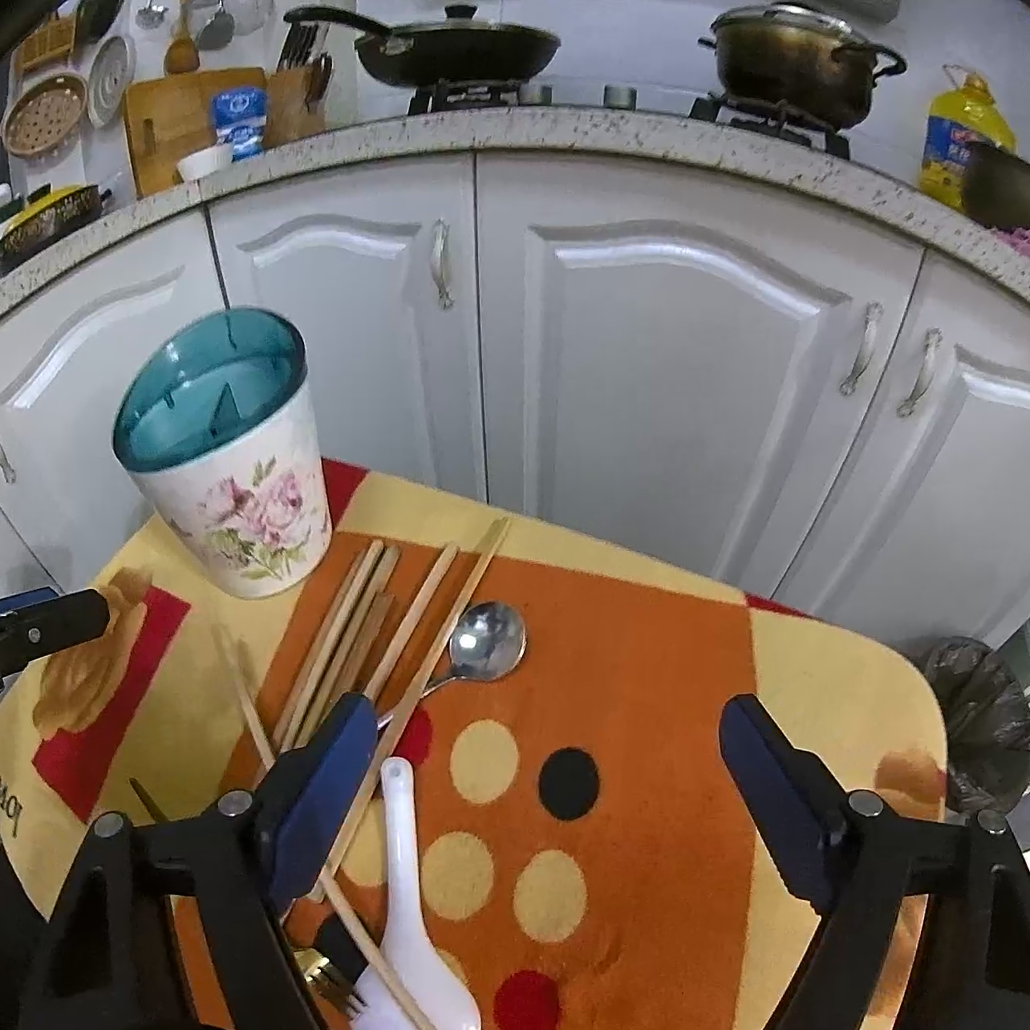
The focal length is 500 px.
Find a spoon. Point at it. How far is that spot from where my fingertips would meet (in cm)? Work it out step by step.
Where the fingertips would meet: pixel (543, 705), depth: about 12.9 cm
Spoon: pixel (487, 642), depth: about 23.3 cm
Forward = object depth - fingertip depth = 23.3 - 12.9 = 10.4 cm
Right of the fingertips: about -2.6 cm
Down from the fingertips: about -0.1 cm
Total distance = sqrt(forward^2 + right^2 + down^2) = sqrt(10.4^2 + (-2.6)^2 + (-0.1)^2) = 10.7 cm
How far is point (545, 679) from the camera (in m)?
0.243
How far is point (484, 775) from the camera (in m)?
0.210
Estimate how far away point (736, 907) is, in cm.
16.7
